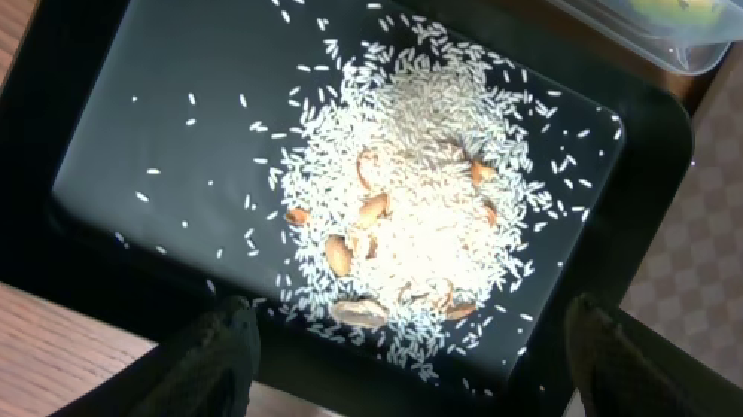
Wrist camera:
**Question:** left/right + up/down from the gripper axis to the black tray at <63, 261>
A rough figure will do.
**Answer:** 16 centimeters to the left; 7 centimeters down.

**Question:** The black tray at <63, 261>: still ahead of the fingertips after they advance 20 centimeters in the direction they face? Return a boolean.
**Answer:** False

